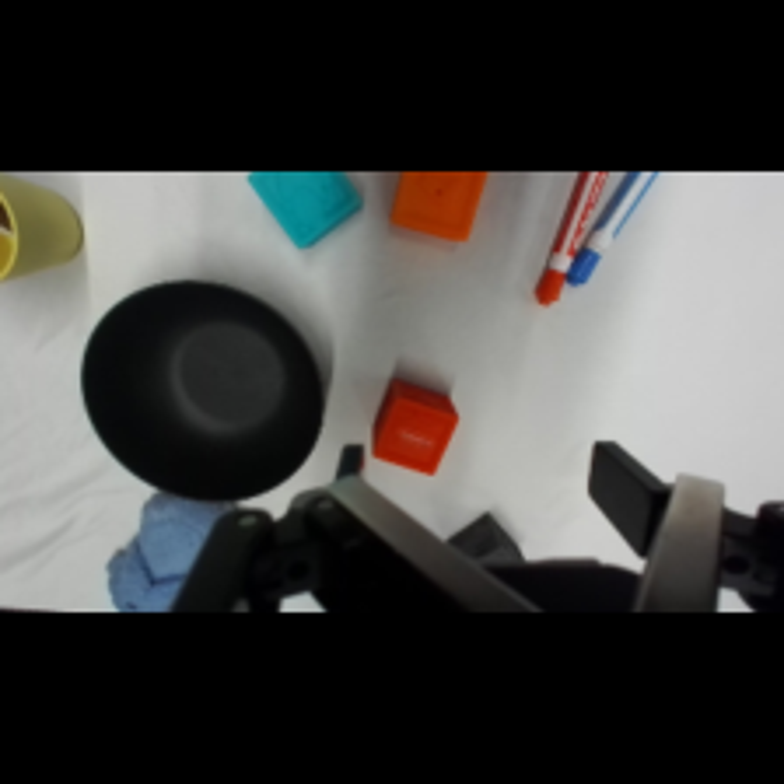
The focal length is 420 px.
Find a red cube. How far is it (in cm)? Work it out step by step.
Location: (414, 428)
Endpoints: (379, 415), (448, 440)
Size in pixels = √((448 - 379)² + (440 - 415)²) = 73 px
Physical size ≈ 6.1 cm
Distance = focal length × physical size / size in pixels = 420 × 6.1 / 73 = 35.1 cm
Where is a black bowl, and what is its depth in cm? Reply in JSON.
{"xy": [201, 390], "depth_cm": 37.4}
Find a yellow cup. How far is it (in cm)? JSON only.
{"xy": [40, 229], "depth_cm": 28.6}
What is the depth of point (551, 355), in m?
0.38
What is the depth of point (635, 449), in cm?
41.9
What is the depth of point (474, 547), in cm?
41.0
